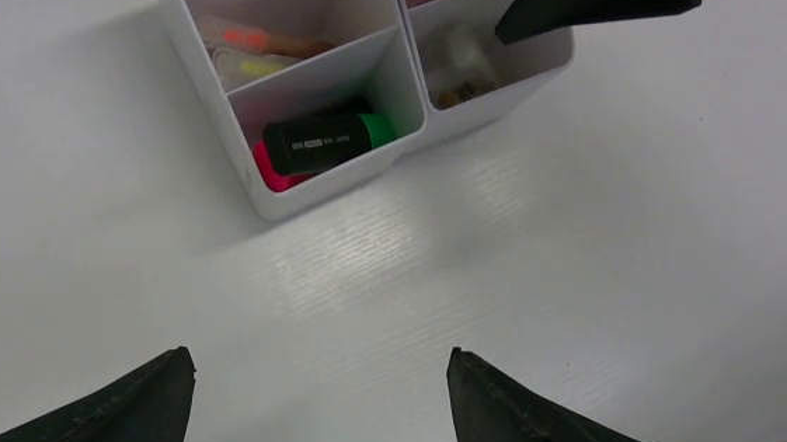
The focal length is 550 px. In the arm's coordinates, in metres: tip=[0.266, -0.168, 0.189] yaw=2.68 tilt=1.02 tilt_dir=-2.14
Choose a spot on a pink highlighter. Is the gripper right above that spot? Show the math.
Pink highlighter: at (274, 180)
Spot straight below the gripper: (278, 368)
Error right in the image ≈ -0.007 m
Error up in the image ≈ 0.089 m
Image right, in the arm's axes = (cos(yaw), sin(yaw)) = (cos(2.68), sin(2.68)) = (-0.895, 0.445)
Image up, in the arm's axes = (-sin(yaw), cos(yaw)) = (-0.445, -0.895)
Move = error right · image right + error up · image up = -0.007 · (-0.895, 0.445) + 0.089 · (-0.445, -0.895) = (-0.033, -0.083) m
Goal = tip + move = (0.266, -0.168) + (-0.033, -0.083) = (0.233, -0.251) m
Distance to move = √((-0.033)² + (-0.083)²) = 0.089 m
Lined up (within 0.02 m)? 0.089 ≥ 0.02, so no
